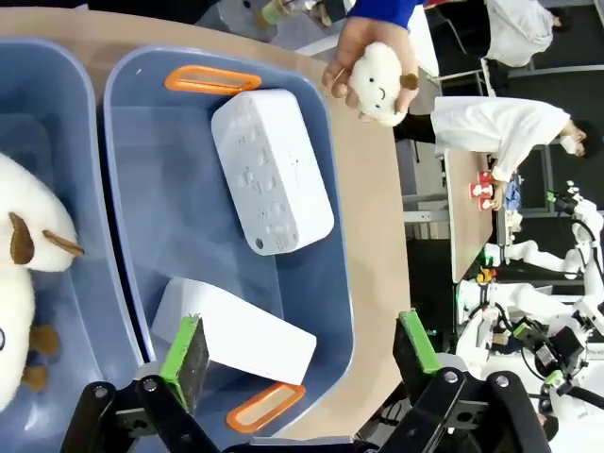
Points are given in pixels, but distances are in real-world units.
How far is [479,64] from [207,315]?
13.966 ft

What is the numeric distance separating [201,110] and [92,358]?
0.230 metres

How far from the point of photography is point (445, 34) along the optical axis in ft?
8.282

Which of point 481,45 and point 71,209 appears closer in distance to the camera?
point 71,209

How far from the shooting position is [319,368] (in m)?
0.313

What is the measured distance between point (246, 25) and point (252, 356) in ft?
3.477

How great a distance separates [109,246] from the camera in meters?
0.150

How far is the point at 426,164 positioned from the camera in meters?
3.272

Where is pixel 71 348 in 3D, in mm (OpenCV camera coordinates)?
(-167, 85, 198)

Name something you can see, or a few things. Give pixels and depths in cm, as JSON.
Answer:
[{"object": "leaning clock", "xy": [270, 171], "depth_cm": 26.6}, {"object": "flat clock", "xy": [236, 333], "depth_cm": 22.5}, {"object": "basket", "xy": [180, 236], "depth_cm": 27.8}]

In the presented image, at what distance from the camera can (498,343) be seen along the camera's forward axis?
2122mm

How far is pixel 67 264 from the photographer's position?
17.8 centimetres

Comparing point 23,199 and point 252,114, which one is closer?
point 23,199

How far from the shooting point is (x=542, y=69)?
2932 mm

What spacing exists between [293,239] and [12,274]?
207mm

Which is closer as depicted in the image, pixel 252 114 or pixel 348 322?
pixel 252 114

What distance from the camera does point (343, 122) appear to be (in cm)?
49.2

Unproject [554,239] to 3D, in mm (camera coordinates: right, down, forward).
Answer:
(3130, 94, 3428)
